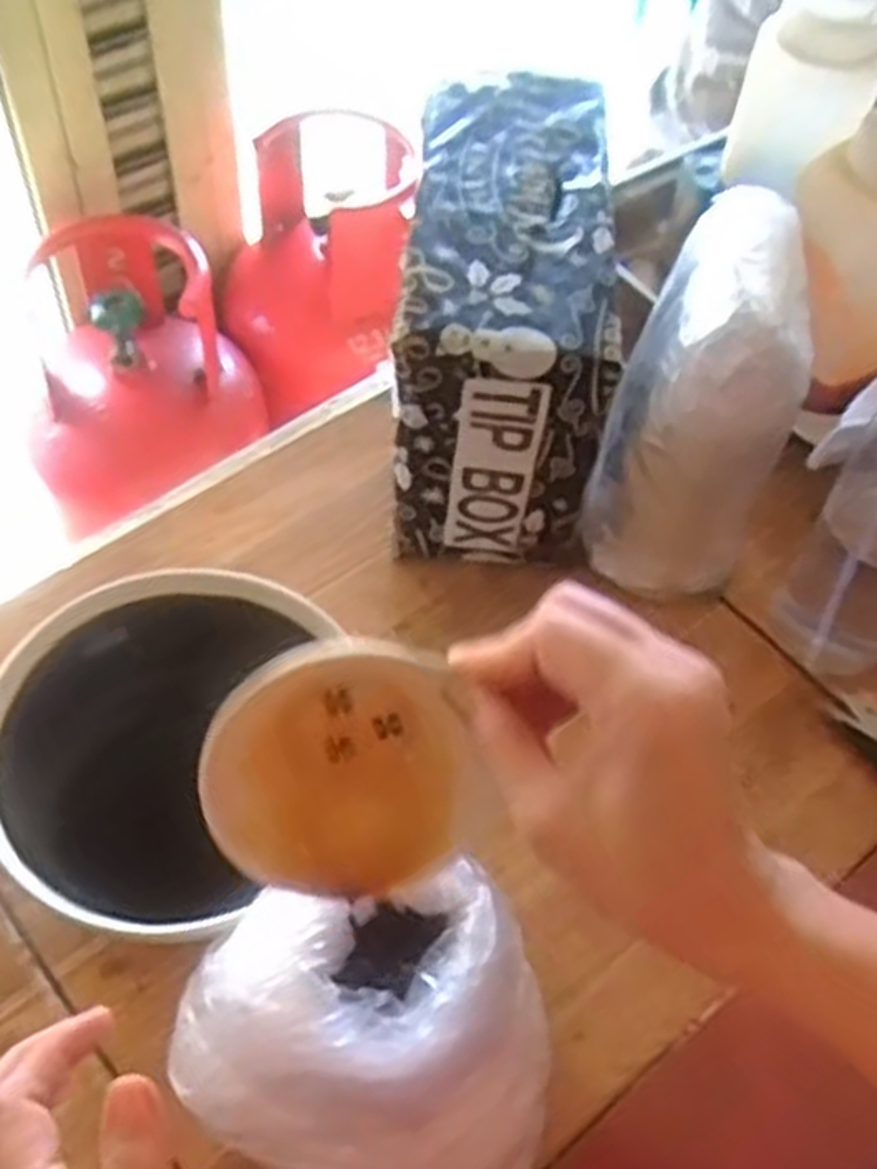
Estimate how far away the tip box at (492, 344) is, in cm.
67.8
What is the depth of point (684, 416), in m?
0.56
